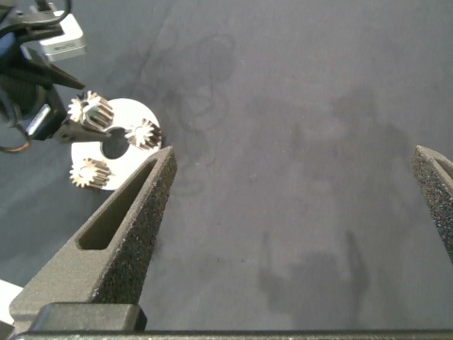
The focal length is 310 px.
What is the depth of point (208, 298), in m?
0.39
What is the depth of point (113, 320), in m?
0.06
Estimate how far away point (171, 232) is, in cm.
41.5
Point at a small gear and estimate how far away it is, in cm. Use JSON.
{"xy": [90, 173], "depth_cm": 41.2}
